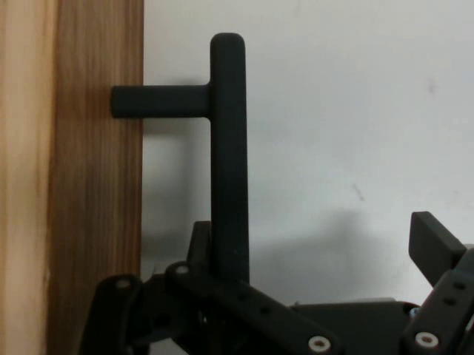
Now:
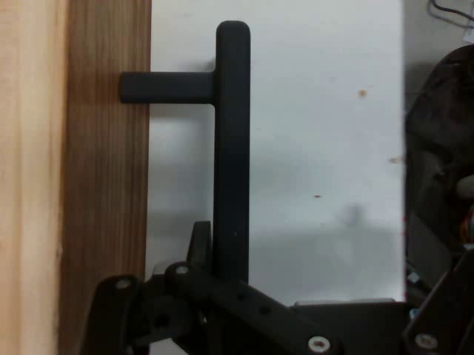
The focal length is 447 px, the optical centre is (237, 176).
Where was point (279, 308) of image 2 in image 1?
on the gripper
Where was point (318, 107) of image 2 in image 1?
out of view
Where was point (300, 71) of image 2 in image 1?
out of view
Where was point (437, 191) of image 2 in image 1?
out of view
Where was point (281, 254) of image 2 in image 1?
out of view
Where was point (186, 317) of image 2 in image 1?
moved
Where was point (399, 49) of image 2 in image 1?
out of view
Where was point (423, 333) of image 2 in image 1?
on the gripper
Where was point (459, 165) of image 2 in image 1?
out of view
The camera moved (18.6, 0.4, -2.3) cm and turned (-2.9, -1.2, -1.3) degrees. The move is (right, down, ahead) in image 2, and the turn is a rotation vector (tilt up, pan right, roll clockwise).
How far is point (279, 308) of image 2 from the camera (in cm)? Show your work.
In image 1: it moves with the camera, so can't triangulate
Depth ≈ 10.9 cm
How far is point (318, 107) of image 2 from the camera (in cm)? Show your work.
In image 1: out of view, so can't triangulate
Depth ≈ 24.9 cm
